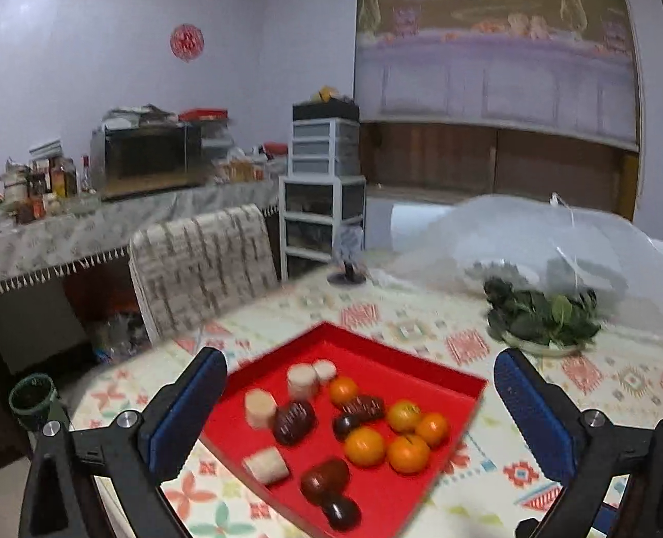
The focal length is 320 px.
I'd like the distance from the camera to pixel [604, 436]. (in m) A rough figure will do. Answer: approximately 0.05 meters
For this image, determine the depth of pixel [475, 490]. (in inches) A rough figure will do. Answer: approximately 8 inches
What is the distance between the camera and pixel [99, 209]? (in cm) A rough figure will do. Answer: approximately 93 centimeters
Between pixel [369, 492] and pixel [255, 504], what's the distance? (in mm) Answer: approximately 95 millimeters
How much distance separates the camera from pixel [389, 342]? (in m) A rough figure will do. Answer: approximately 0.44 meters
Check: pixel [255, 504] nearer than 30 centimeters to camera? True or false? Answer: true
